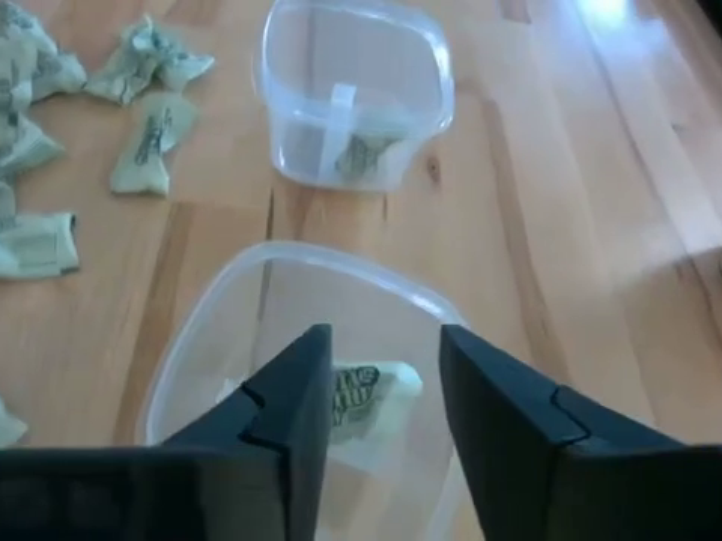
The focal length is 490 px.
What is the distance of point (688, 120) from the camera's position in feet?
1.124

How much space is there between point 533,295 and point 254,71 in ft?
0.528

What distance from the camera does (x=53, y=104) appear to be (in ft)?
0.761

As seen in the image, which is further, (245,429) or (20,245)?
(20,245)

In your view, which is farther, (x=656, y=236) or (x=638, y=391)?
(x=656, y=236)

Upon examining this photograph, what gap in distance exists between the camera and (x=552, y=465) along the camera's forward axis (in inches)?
2.41

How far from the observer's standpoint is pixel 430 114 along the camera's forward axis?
0.670 ft

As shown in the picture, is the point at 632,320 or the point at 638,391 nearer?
the point at 638,391

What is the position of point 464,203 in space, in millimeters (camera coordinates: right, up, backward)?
(53, 35, -256)

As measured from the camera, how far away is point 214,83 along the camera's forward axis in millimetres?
263

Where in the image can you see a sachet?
(366, 391)

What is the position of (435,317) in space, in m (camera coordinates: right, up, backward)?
(0.024, -0.015, -0.158)

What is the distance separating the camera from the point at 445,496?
17.9 centimetres

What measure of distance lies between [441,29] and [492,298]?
20.9 centimetres

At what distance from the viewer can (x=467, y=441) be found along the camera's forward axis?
90 millimetres

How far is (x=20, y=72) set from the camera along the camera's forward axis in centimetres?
20.8

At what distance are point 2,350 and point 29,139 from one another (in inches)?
3.58

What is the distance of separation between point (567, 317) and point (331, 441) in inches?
5.05
